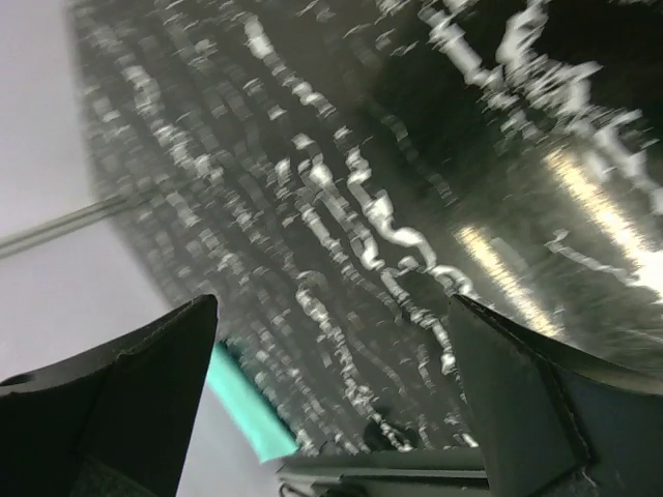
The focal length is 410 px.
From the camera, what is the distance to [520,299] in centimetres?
24.2

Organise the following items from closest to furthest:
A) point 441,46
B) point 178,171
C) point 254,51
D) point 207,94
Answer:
point 441,46 < point 254,51 < point 207,94 < point 178,171

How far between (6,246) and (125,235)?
0.229 metres

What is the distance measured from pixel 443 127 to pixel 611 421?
19.2 cm

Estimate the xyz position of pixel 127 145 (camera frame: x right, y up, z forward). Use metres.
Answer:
(-0.319, 0.165, 0.618)

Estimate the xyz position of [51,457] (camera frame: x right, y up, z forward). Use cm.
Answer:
(-4.6, -3.3, 6.4)

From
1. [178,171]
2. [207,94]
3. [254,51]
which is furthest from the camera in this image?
[178,171]

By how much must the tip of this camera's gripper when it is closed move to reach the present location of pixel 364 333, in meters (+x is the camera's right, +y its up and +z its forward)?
(0.028, -0.057, 0.232)

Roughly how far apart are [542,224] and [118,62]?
53.4 cm

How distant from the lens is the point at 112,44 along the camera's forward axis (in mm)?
495

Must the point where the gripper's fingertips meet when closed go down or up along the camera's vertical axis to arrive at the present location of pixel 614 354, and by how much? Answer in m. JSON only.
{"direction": "down", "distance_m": 0.035}

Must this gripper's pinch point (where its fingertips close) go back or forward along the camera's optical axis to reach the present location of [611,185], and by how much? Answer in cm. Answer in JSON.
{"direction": "forward", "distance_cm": 3.1}

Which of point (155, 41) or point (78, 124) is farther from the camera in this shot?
point (78, 124)

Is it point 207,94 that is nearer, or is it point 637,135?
point 637,135

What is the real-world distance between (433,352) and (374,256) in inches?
3.55

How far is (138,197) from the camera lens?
700mm

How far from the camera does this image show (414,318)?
320 mm

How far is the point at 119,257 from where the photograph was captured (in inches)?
36.68

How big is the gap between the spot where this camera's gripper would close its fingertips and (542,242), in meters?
0.134

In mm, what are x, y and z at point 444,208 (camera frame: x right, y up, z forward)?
(68, 28, 252)

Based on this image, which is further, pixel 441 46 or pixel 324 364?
pixel 324 364

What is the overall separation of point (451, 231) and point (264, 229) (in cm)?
22.7

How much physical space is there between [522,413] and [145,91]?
0.534 m

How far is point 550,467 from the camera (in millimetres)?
81

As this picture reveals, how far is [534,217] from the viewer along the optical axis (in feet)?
0.700

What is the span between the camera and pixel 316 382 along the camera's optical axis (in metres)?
0.510

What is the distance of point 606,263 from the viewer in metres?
0.198
